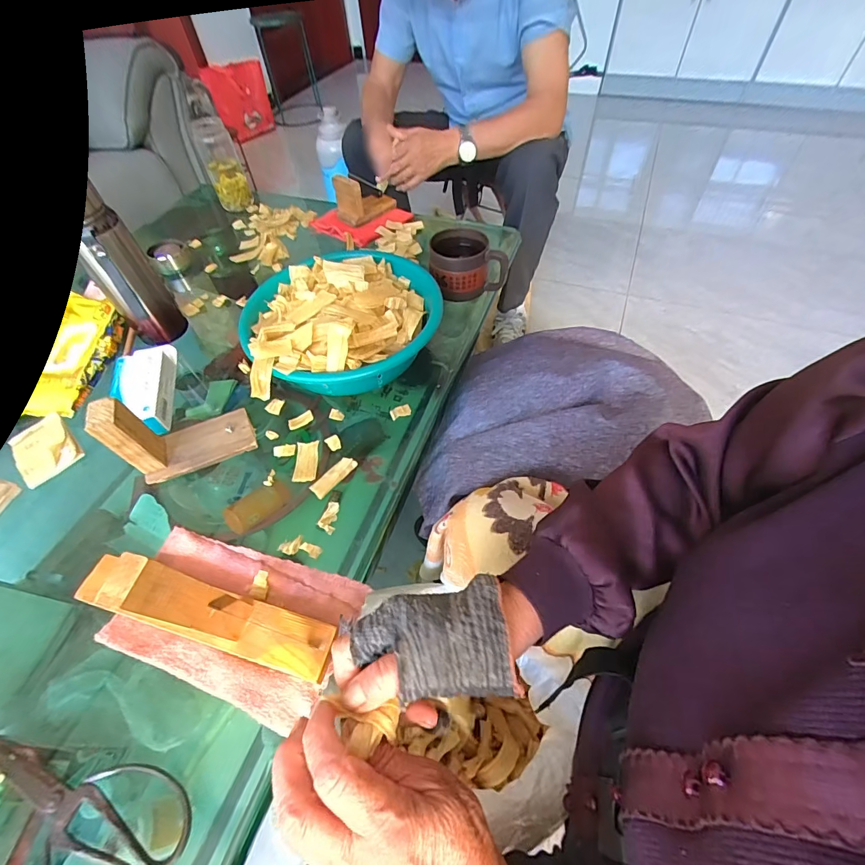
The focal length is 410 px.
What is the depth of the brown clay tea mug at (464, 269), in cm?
67.7
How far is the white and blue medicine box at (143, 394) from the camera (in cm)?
56.8
